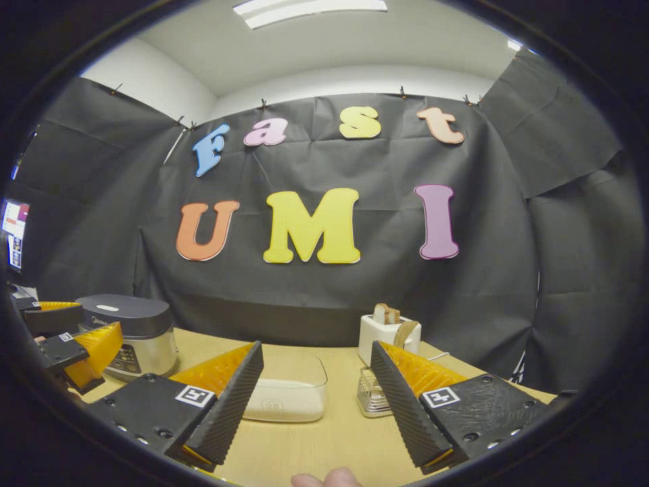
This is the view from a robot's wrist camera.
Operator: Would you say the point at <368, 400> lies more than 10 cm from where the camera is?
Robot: yes
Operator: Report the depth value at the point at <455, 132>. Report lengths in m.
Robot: It's roughly 0.808 m from the lens.
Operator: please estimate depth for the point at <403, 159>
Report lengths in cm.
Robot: That's 82.2 cm.
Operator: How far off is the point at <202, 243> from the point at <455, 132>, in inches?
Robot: They're about 50.8 in apart.
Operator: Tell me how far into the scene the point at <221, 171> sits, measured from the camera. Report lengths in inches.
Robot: Looks like 37.7 in.
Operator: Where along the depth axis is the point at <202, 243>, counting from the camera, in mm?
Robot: 829 mm.
